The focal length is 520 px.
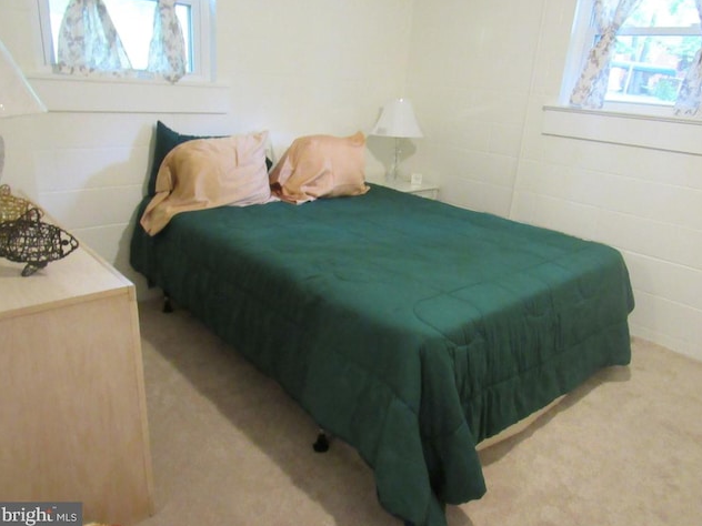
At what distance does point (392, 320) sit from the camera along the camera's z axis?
1.49 m

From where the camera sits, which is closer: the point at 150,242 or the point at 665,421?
the point at 665,421

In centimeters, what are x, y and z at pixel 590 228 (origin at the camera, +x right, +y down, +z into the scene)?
(132, -19, 289)

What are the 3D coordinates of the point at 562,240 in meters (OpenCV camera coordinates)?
(0.96, -0.10, 2.37)

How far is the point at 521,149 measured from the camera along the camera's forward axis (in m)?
3.11

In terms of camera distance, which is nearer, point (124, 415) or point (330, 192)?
point (124, 415)

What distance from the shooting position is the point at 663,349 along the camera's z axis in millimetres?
2696

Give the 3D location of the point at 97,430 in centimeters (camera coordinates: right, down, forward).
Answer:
(-65, 43, 135)

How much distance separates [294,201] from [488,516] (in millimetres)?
1776

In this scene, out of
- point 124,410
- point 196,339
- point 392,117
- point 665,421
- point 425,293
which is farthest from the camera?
point 392,117

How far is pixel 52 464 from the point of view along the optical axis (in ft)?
4.25

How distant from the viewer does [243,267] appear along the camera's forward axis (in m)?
2.00

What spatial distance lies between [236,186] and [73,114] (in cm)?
79

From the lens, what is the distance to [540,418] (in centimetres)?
209

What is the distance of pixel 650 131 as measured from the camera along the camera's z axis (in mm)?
2568

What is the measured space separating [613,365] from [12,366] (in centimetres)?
228

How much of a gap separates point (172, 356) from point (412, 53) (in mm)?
2579

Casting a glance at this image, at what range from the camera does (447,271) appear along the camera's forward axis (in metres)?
1.89

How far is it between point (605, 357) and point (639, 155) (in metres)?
1.11

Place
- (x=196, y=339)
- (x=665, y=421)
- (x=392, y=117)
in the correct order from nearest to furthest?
(x=665, y=421) < (x=196, y=339) < (x=392, y=117)

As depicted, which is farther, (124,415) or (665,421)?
(665,421)

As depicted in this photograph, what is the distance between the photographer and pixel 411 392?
4.57 feet

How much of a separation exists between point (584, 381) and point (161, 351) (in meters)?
1.88
